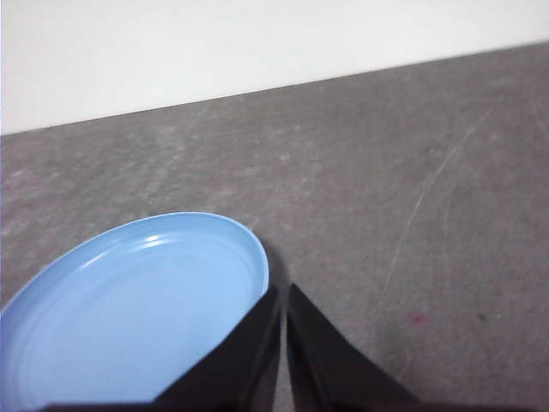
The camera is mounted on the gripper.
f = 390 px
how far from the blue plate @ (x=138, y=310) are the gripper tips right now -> About 20.6cm from the blue plate @ (x=138, y=310).
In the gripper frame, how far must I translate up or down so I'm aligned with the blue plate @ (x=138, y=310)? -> Move the gripper 10.7cm down.
